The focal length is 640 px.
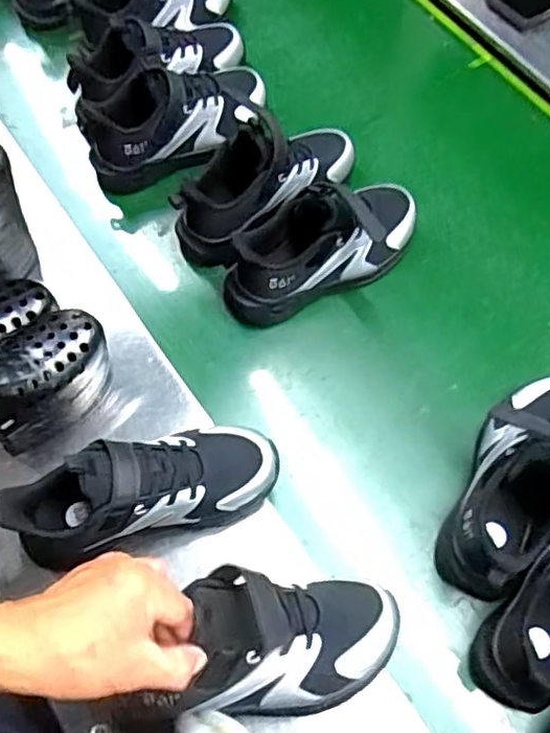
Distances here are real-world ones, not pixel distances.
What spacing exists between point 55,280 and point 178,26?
373mm

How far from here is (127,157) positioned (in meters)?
0.714

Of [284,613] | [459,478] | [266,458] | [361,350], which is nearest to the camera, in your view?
[284,613]

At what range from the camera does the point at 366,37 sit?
2.794 feet

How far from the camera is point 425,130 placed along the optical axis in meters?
0.797

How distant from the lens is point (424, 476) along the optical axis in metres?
0.615

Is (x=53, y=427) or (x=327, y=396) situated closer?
(x=53, y=427)

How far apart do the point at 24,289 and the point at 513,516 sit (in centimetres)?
49.1

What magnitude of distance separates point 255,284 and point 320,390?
0.128 m

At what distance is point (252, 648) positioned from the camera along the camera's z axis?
1.439 feet

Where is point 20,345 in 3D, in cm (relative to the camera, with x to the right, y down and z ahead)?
(-21.4, -1.7, 54.3)

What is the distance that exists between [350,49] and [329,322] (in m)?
0.396

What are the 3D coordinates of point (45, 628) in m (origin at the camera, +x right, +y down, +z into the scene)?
(-0.129, 0.148, 0.359)

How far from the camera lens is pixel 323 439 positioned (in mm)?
648

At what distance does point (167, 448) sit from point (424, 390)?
0.270 metres

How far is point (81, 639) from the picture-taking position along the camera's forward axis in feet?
1.183

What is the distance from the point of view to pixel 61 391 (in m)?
0.540

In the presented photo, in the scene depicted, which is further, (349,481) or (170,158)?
(170,158)

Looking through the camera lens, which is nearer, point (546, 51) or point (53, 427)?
point (53, 427)

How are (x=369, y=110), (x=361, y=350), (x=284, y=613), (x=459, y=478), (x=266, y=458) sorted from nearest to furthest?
1. (x=284, y=613)
2. (x=266, y=458)
3. (x=459, y=478)
4. (x=361, y=350)
5. (x=369, y=110)

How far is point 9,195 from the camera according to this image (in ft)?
1.896

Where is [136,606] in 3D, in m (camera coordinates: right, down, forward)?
(-0.083, 0.144, 0.379)

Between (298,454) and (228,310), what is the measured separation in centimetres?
17.5
